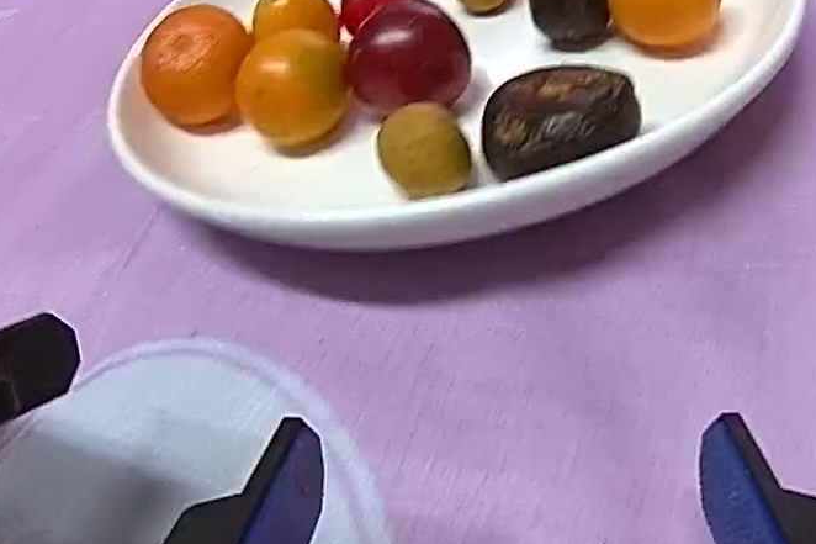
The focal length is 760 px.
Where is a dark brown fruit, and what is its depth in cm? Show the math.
Position in the image: (550, 114)
Edge pixels: (482, 138), (634, 90)
Apparent size = √((634 - 482)² + (138 - 90)²) = 159 px
Actual size ≈ 4.1 cm
Depth = focal length × actual size / apparent size = 760 × 4.1 / 159 = 19.6 cm
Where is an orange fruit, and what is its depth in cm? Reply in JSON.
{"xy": [194, 53], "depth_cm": 24.1}
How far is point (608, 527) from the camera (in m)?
0.148
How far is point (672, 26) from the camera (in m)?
0.236
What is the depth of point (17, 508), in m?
0.170
